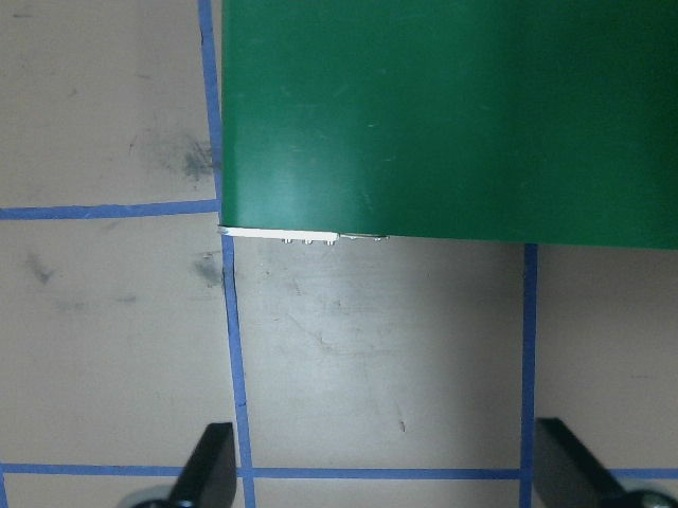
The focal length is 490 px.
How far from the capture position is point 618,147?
0.30 metres

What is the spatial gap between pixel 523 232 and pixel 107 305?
341mm

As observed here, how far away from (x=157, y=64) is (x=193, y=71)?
2.9cm

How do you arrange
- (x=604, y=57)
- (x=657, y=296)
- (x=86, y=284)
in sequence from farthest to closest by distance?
(x=86, y=284) > (x=657, y=296) > (x=604, y=57)

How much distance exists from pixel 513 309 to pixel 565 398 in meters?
0.09

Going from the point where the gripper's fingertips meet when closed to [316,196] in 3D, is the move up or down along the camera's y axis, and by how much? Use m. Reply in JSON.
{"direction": "up", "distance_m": 0.095}

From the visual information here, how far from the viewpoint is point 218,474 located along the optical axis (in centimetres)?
12.8

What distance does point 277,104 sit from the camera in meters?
0.31

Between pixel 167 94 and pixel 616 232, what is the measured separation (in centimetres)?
33.7

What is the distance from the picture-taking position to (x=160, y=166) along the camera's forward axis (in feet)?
1.30

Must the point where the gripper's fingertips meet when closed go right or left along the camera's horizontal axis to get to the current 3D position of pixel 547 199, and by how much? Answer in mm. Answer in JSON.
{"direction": "right", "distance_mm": 115}

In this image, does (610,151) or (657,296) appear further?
(657,296)

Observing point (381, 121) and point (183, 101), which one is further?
point (183, 101)

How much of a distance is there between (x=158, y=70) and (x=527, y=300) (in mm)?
342

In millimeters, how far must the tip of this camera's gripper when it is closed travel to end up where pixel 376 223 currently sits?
173

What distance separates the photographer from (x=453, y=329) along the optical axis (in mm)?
399

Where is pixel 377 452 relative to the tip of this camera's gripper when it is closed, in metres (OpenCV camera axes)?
(0.018, 0.114, 0.263)

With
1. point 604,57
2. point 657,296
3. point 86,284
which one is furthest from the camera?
point 86,284

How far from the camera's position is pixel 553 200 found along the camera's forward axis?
30.4cm

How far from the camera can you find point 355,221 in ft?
1.03

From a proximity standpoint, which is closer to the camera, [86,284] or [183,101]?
[183,101]

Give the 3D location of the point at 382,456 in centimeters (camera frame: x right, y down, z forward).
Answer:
(3.4, 17.6, 42.3)

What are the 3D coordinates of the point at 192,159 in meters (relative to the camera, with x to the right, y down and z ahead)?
(-0.121, -0.075, 0.393)

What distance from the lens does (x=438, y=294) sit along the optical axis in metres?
0.40

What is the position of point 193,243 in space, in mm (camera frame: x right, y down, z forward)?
(-124, -8, 405)

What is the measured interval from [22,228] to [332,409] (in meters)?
0.30

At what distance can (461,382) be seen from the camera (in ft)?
1.33
